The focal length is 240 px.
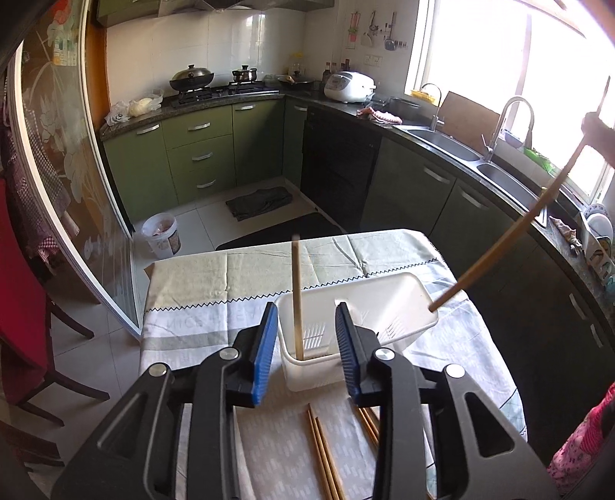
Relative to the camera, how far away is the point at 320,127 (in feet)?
4.144

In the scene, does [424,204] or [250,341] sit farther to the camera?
[424,204]

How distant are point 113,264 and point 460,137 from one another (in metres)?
1.940

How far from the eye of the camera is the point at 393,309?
0.798ft

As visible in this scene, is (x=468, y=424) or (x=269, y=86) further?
(x=269, y=86)

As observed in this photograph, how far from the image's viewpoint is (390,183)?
103.2 centimetres

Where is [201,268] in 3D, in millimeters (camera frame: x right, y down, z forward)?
(-189, 30, 403)

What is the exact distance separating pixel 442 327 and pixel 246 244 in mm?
1270

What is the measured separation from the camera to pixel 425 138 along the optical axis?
1.055 m

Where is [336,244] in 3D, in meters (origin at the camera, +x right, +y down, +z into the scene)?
(0.062, -0.016, 0.474)

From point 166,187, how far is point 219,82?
38.60 inches

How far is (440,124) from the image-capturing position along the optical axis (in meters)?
1.055

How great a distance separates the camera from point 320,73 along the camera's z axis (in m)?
1.575

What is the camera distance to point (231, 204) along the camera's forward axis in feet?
5.644

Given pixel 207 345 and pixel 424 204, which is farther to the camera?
pixel 424 204

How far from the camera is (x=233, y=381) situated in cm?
6.8

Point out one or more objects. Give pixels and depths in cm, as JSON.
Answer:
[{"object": "white bin", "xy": [388, 285], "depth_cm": 22.4}]

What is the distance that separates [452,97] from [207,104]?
58.42 inches
